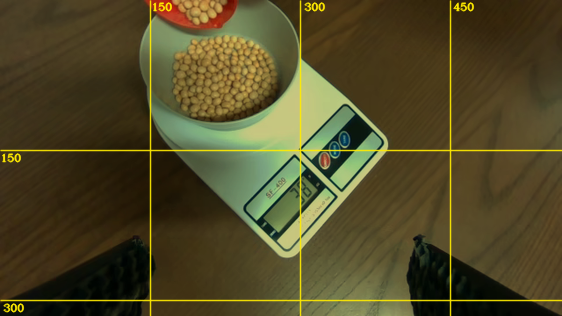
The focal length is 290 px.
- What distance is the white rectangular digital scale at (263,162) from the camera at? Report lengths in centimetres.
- About 25.5 cm
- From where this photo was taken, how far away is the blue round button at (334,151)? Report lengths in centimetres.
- About 26.9 cm
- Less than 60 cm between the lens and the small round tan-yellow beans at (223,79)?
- Yes
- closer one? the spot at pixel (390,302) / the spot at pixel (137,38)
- The spot at pixel (390,302)
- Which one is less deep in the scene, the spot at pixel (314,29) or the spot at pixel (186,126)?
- The spot at pixel (186,126)
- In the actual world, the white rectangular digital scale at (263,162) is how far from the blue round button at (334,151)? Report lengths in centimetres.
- About 6.9 cm
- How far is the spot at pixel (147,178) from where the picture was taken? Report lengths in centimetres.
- About 26.6 cm
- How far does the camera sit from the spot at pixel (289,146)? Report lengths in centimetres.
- About 26.2 cm
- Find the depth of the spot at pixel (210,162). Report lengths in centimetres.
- About 25.0 cm
